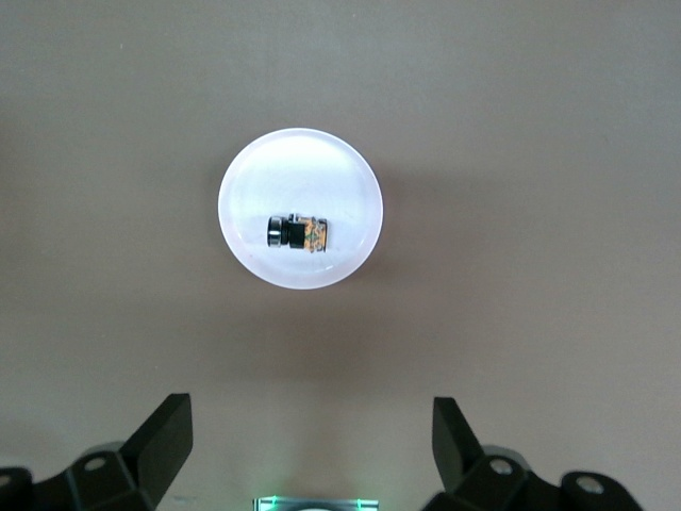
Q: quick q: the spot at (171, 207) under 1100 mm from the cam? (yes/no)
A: yes
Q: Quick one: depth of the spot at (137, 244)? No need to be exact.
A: 492 mm
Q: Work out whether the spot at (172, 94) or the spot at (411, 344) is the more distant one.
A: the spot at (411, 344)
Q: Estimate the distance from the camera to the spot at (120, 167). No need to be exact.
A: 461 mm
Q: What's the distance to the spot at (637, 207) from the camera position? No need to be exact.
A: 483 mm
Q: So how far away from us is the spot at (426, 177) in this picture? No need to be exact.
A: 470 mm
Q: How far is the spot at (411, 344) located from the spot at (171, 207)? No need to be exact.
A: 343 mm
